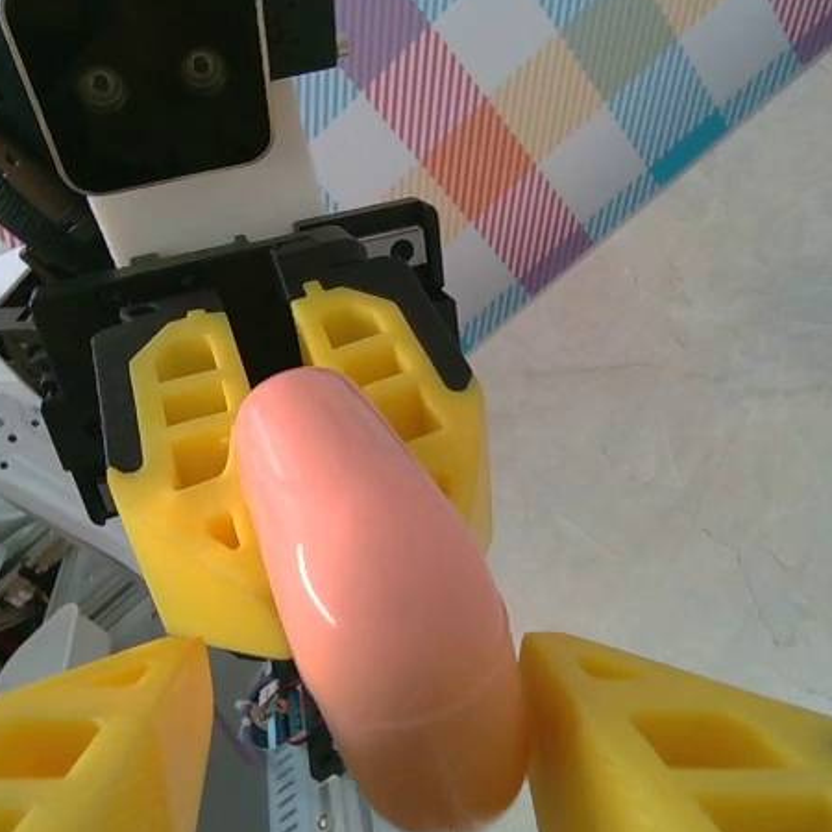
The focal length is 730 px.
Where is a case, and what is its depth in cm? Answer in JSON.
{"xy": [378, 583], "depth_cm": 7.0}
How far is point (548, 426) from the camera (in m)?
0.590
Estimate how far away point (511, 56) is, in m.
0.689
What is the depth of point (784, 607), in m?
0.371
